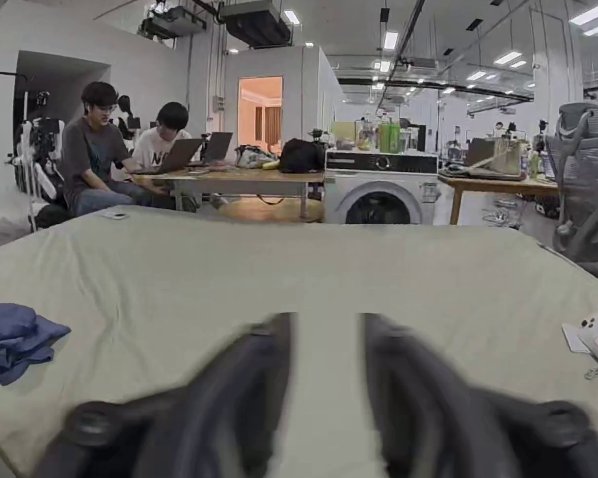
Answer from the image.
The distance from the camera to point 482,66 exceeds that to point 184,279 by 5.32 m.
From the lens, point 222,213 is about 1.81 m away.
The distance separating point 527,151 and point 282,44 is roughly 6.03 m.
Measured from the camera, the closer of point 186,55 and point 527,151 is point 527,151.
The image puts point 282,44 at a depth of 5.36 m.
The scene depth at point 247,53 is 5.52 m.
